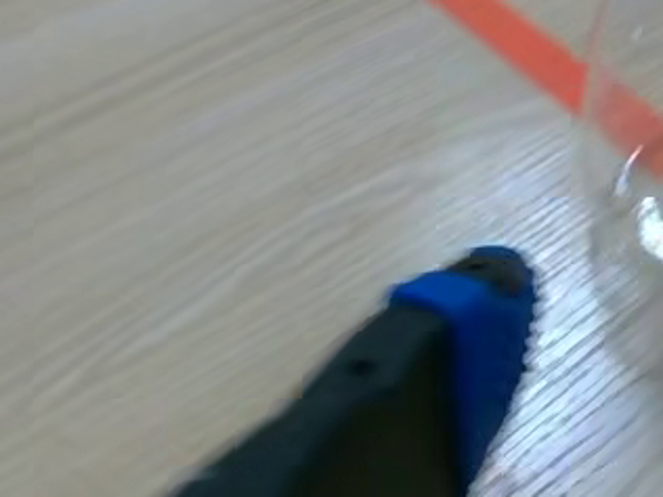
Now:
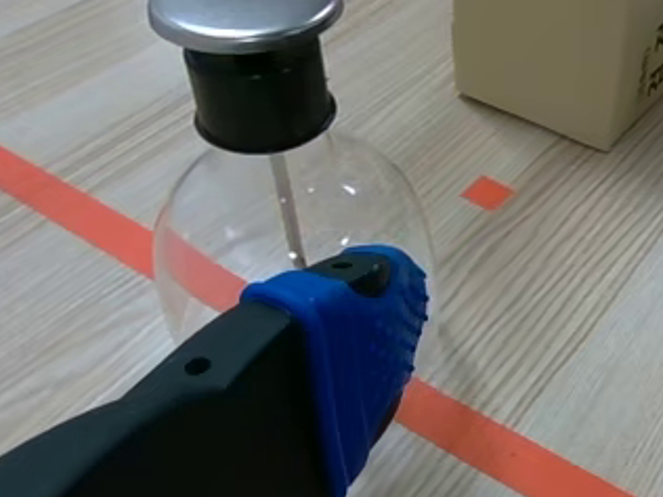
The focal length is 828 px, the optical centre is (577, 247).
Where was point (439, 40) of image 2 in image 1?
out of view
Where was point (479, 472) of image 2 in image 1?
out of view
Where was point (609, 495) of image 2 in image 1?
out of view
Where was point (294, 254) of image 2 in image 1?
out of view
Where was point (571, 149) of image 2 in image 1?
out of view
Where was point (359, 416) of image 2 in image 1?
on the gripper
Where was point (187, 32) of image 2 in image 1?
out of view
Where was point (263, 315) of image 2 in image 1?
on the gripper
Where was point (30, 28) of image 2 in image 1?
out of view
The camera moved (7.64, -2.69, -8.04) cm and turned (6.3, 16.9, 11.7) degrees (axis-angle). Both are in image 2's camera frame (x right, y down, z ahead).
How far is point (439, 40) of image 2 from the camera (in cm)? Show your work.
Same point in image 1: out of view, so can't triangulate
Depth ~ 49.1 cm
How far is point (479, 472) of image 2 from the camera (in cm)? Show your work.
Same point in image 1: out of view, so can't triangulate
Depth ~ 29.1 cm
